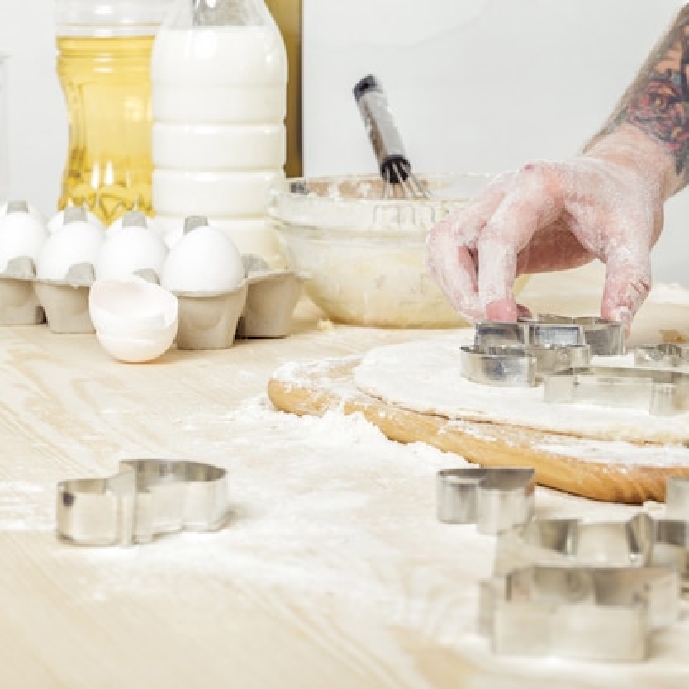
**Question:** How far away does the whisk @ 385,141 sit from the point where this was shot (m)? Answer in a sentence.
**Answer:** That's 1.68 m.

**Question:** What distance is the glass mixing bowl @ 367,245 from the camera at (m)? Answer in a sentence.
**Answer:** The depth is 1.53 m.

